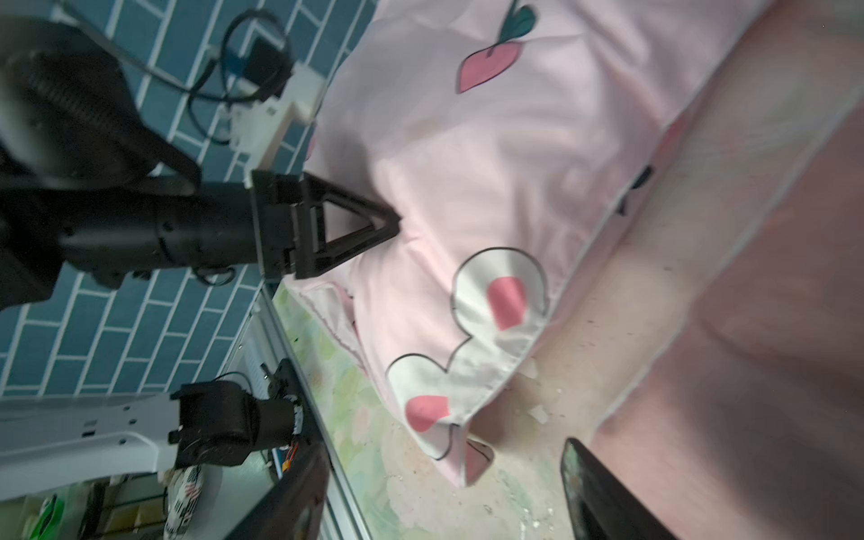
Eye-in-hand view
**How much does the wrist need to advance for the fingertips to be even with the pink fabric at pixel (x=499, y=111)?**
14.4 cm

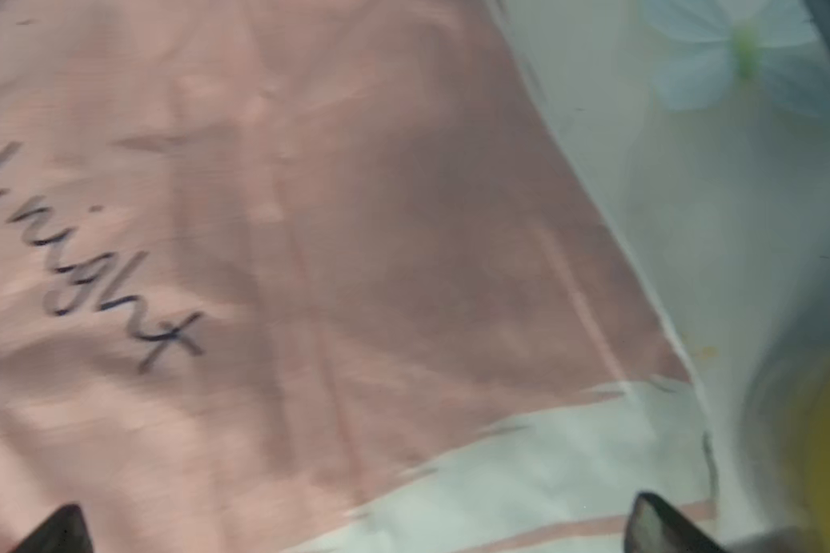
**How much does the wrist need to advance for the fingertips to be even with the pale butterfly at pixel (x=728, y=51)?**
23.7 cm

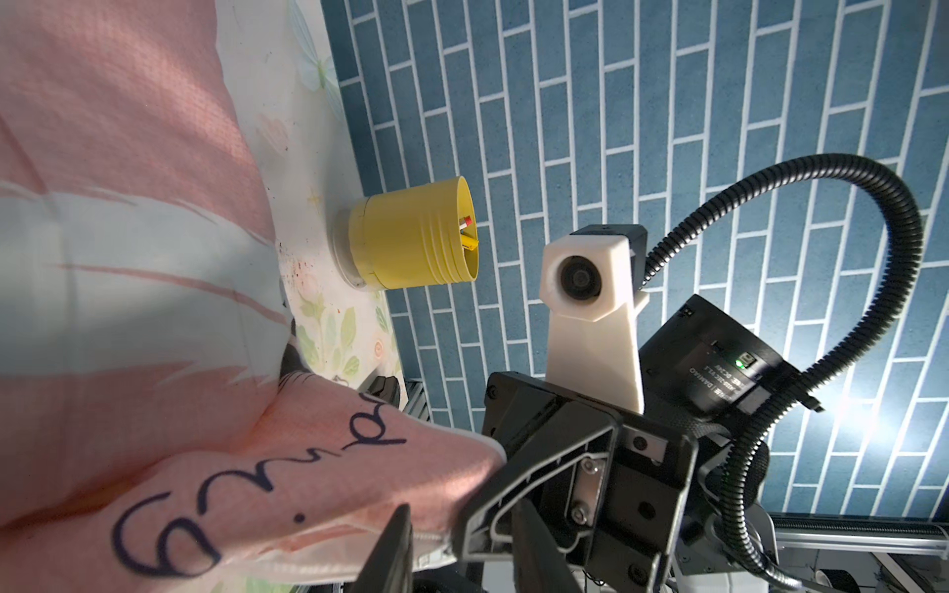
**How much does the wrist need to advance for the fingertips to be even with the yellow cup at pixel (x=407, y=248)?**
29.6 cm

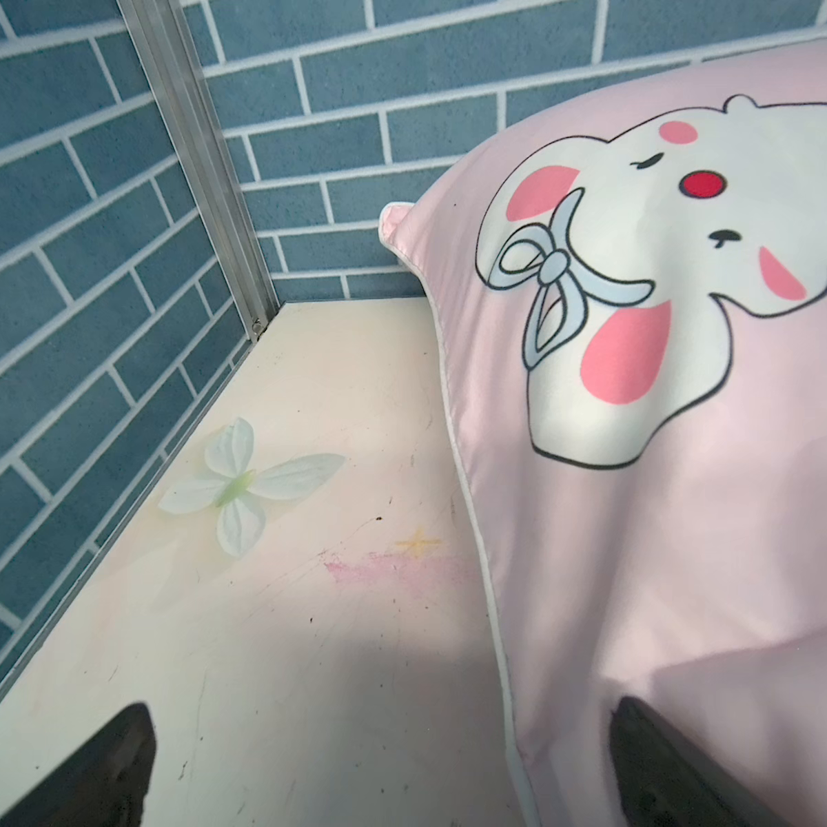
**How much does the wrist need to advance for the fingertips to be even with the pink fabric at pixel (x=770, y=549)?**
0.6 cm

